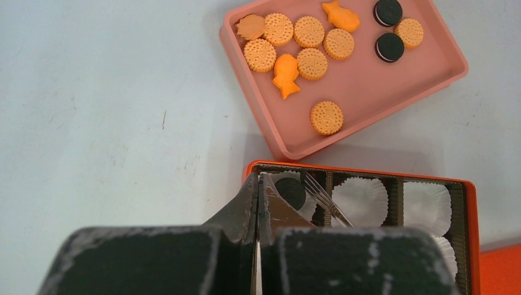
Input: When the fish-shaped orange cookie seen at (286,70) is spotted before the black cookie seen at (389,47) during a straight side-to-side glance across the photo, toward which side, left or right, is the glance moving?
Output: right
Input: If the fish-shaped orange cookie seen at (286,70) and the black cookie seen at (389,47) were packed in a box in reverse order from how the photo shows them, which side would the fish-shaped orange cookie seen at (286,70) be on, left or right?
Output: right
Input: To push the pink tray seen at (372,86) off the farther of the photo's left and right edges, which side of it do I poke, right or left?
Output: right
